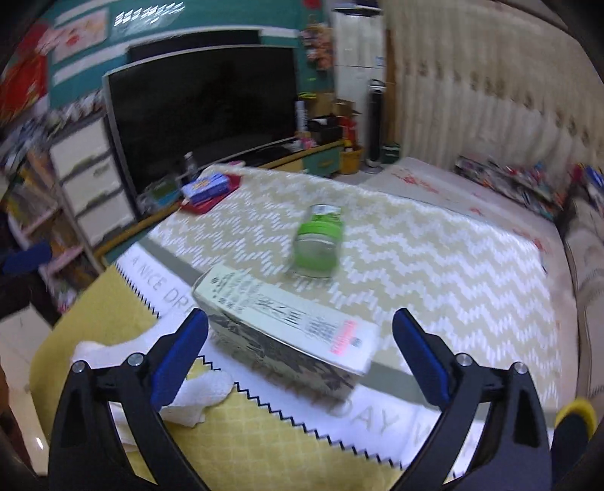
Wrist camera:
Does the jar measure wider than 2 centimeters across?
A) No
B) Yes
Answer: B
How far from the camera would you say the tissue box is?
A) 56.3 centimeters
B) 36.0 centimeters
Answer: B
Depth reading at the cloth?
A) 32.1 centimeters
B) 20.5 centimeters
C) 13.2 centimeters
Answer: C
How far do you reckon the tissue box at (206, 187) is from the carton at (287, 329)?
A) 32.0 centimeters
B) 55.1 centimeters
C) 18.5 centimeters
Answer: A
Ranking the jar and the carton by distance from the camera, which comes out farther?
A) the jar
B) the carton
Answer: A
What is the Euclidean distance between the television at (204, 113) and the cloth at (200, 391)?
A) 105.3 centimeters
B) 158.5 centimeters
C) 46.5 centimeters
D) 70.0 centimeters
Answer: B
